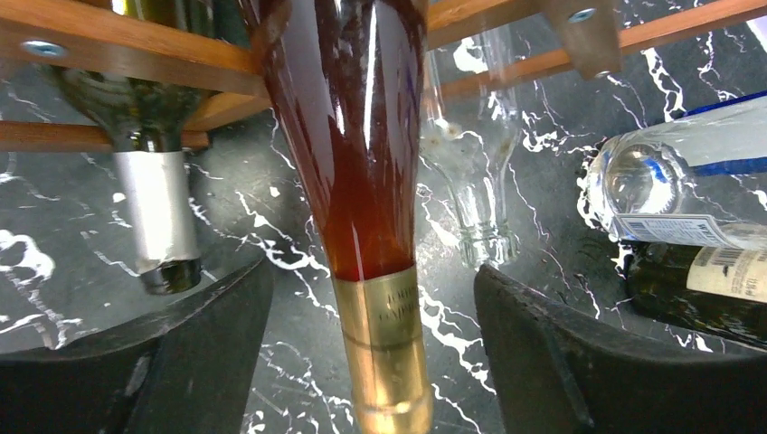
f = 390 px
(1) For the wine bottle located at (139, 108) to stay on its side of the gripper but get farther away, must it move left or right in the camera's view?
Solution: Left.
(2) For someone facing the lens head-on, which arm, left or right, could reach the wine bottle located at (139, 108) without crossing their body?
Solution: Right.
(3) Imagine arms parked at each side of the frame. Which arm, right or left, would need to stretch less to reach the wine rack located at (116, 44)?
Solution: Left.
